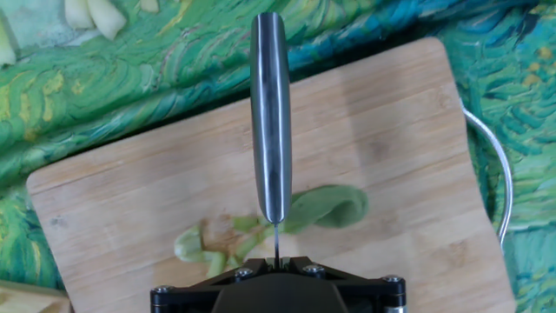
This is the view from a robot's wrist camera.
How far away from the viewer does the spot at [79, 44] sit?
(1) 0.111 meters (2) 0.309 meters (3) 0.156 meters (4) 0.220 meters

2

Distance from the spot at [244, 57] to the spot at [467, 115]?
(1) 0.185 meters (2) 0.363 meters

1

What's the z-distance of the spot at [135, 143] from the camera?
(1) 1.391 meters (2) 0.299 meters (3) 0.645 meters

2

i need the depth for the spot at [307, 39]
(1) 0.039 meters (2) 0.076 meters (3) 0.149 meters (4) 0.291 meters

4

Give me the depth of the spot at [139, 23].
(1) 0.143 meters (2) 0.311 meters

2

